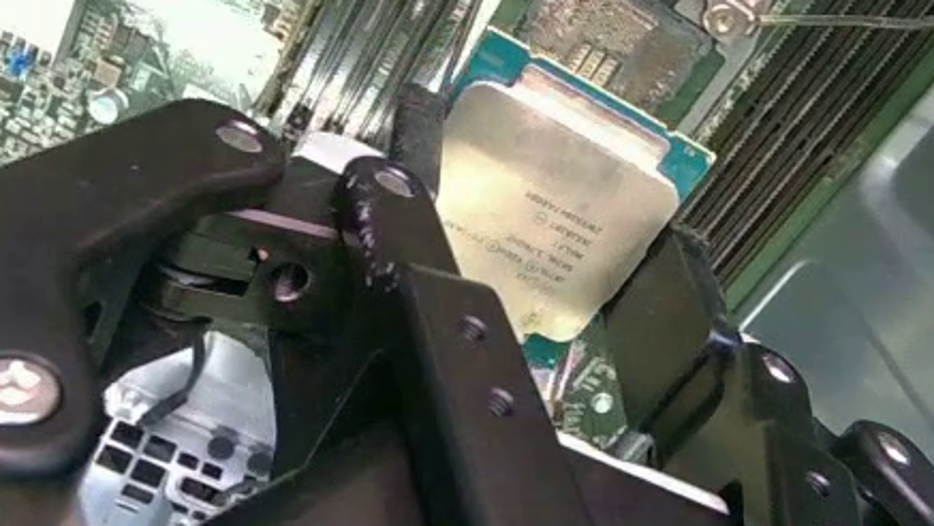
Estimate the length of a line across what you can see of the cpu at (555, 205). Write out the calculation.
Actual span ~ 4.3 cm
Edges: (445, 121), (636, 268)
Span in the image = sqrt((636 - 445)**2 + (268 - 121)**2) = 241 px
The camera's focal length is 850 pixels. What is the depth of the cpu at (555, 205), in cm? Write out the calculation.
Distance = focal length * actual span / span in the image = 850 * 4.3 / 241 = 15.2 cm
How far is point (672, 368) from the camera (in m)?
0.130
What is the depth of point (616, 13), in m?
0.244
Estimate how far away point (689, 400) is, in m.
0.122
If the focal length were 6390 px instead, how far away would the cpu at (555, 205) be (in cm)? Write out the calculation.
Distance = focal length * actual span / span in the image = 6390 * 4.3 / 241 = 114.0 cm
